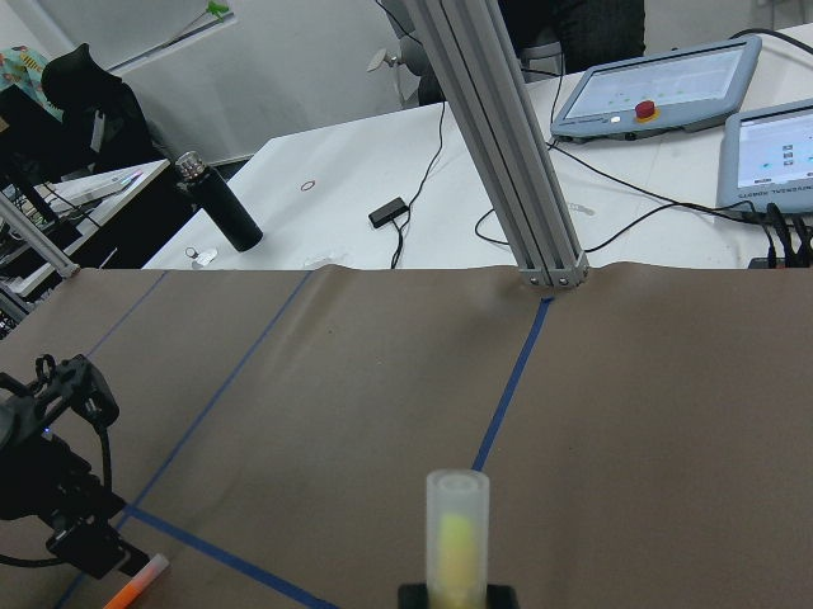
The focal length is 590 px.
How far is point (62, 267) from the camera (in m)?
1.324
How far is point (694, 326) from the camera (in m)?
0.518
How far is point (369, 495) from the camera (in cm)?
54.5
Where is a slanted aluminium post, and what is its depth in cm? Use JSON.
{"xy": [461, 32], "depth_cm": 46.1}
